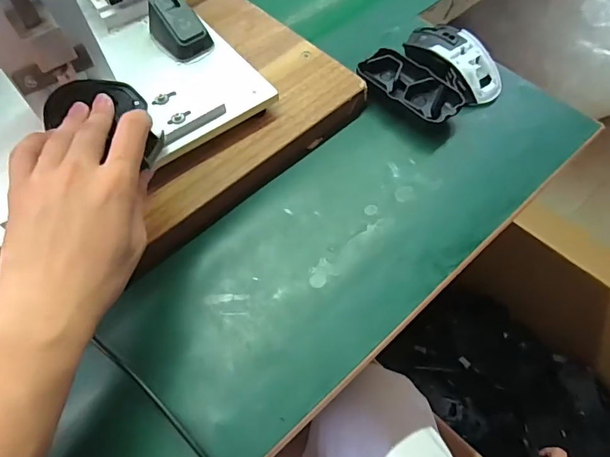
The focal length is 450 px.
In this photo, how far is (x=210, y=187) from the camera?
400 mm

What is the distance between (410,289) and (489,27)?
0.863 m

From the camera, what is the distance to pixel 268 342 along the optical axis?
1.181 feet

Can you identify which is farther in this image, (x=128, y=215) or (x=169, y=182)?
(x=169, y=182)

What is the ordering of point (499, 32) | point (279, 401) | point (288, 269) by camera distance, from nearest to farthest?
point (279, 401) < point (288, 269) < point (499, 32)

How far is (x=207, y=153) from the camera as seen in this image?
1.369 feet

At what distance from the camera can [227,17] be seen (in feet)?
1.701

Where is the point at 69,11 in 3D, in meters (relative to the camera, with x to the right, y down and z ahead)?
(-0.172, -0.158, 0.328)

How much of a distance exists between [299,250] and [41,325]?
0.206m

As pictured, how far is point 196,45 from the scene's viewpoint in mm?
439

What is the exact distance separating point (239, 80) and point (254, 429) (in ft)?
1.004

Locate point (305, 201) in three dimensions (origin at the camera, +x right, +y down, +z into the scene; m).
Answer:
(0.001, -0.025, 0.417)

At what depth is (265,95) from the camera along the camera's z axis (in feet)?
1.378

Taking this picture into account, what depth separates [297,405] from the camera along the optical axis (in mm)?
333

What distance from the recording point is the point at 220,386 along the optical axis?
34.6 cm

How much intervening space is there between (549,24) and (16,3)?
3.134ft

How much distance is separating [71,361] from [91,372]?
13.2 centimetres

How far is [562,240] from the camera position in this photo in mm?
802

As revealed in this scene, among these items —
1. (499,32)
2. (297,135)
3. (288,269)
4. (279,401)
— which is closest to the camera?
(279,401)

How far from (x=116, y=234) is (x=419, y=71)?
347 mm

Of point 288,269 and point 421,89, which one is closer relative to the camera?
point 288,269

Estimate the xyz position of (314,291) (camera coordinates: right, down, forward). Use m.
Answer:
(0.008, 0.053, 0.378)

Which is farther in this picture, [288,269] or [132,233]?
[288,269]
